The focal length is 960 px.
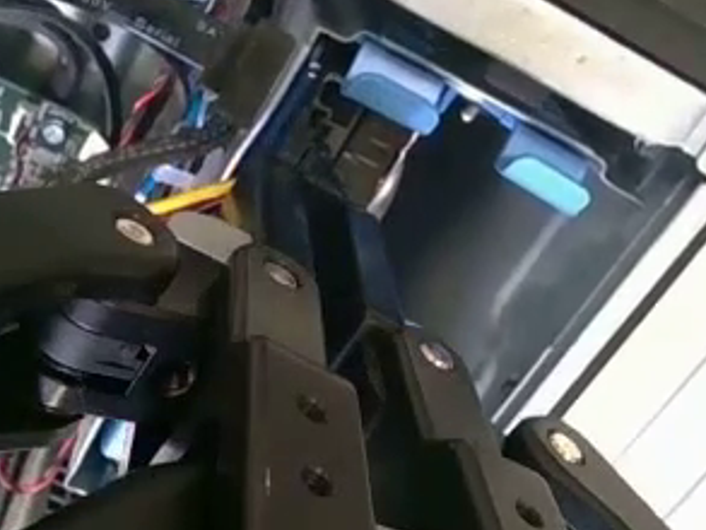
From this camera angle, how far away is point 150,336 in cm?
10.5

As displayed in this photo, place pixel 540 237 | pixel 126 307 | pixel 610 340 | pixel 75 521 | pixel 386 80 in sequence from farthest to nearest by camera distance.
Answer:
1. pixel 540 237
2. pixel 610 340
3. pixel 386 80
4. pixel 126 307
5. pixel 75 521

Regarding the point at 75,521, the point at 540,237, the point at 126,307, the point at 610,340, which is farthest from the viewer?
the point at 540,237

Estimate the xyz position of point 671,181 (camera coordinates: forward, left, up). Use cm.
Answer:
(16.9, -5.4, 1.4)

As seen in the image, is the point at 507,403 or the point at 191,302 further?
the point at 507,403

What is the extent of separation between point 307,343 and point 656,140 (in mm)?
79

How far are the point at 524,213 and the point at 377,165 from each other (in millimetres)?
59

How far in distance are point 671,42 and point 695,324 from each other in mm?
253

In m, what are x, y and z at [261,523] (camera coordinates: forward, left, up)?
(0.074, 0.007, -0.020)

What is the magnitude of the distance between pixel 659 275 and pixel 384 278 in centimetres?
6.1

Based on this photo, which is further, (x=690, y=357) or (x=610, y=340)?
(x=690, y=357)

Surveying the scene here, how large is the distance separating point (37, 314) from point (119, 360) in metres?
0.01

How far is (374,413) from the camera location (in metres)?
0.12

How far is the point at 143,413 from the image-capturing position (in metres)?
0.11

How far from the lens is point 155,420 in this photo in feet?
0.36

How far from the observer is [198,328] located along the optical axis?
0.356ft

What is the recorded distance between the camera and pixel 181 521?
0.265ft

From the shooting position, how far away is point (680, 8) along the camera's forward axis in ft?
0.48

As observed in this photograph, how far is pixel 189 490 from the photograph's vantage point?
84 mm

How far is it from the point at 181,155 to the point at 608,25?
0.08 meters

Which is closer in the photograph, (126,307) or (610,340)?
(126,307)

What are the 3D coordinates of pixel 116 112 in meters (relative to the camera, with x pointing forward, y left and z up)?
(0.299, 0.075, 0.049)

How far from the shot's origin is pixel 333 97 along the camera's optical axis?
0.17 meters
